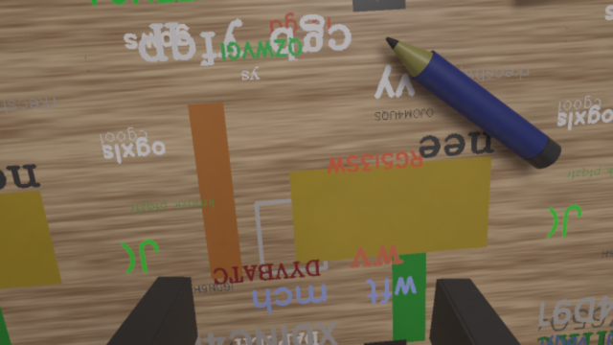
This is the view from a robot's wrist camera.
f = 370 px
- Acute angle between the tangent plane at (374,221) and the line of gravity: 90 degrees
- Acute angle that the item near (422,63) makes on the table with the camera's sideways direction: 33 degrees
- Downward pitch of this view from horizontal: 77 degrees
